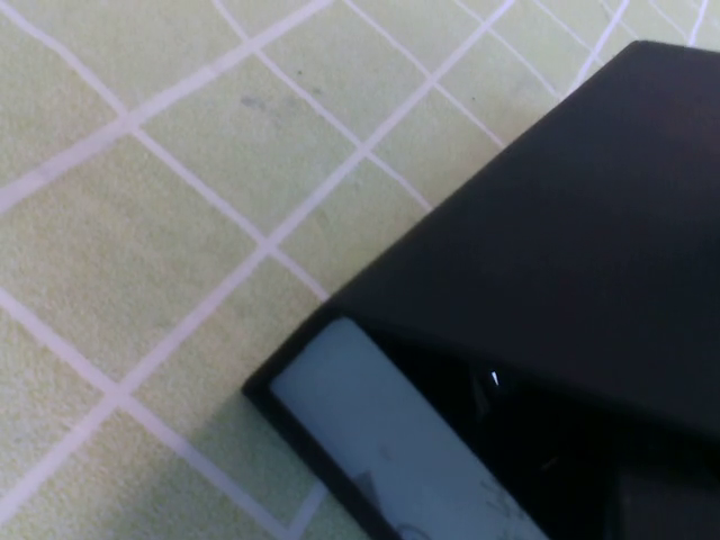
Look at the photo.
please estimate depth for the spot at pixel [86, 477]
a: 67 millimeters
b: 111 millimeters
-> b
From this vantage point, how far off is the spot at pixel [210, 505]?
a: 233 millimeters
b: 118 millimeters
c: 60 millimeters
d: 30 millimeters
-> b
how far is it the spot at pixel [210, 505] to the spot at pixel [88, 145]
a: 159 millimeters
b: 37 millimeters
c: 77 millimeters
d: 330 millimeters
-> c
